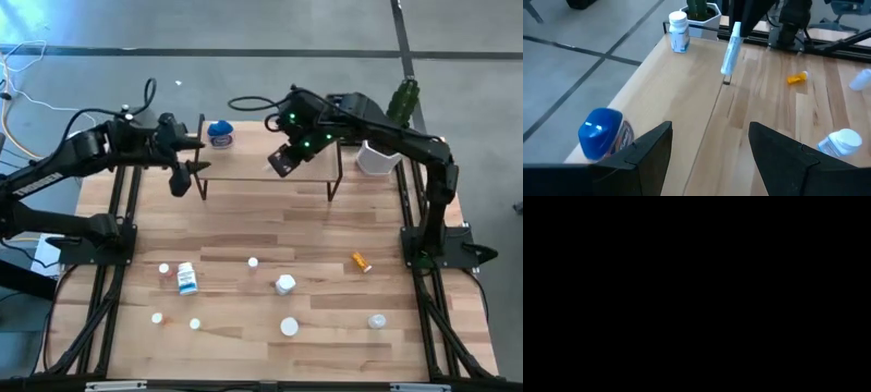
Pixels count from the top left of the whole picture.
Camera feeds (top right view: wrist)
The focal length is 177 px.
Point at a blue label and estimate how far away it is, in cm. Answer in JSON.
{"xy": [679, 31], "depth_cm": 39.0}
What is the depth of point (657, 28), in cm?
232.6
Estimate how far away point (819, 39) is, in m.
0.679
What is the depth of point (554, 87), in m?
1.716
